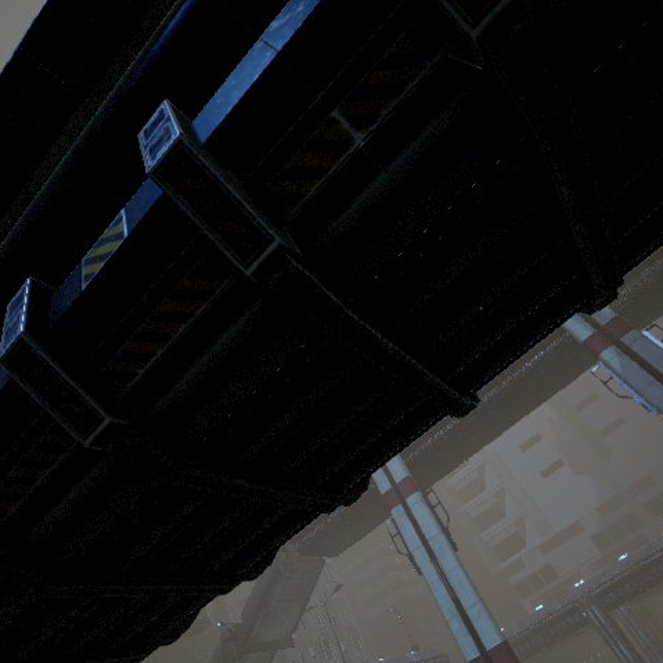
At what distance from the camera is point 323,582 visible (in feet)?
189

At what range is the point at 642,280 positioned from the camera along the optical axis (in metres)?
24.1

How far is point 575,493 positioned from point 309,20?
9202 centimetres

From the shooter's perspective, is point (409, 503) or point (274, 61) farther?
point (409, 503)

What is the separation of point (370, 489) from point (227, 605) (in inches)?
1690

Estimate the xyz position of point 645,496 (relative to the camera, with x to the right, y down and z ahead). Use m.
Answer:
(51.22, 27.05, 71.43)

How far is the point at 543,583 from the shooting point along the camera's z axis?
74.7m

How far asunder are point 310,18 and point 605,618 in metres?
50.8

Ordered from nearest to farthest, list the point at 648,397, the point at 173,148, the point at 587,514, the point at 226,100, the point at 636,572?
the point at 173,148 < the point at 226,100 < the point at 648,397 < the point at 636,572 < the point at 587,514

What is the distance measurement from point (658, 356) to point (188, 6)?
2460 cm

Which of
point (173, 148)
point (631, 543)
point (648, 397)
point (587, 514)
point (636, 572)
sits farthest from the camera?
point (587, 514)

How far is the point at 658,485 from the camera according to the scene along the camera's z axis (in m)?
71.1

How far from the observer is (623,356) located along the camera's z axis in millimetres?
21716

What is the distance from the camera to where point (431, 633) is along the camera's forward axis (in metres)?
68.8

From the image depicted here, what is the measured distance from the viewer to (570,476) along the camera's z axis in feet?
259

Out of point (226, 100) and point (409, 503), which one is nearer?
point (226, 100)

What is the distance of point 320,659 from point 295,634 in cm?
422

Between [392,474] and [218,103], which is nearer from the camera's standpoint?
[218,103]

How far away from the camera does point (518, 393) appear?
26.5 meters

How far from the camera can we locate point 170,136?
6.76ft

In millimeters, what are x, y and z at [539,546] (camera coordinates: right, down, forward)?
(36895, 38328, 77320)

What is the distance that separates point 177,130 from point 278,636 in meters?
37.9

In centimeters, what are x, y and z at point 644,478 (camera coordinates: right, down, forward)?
(5178, 2450, 7268)
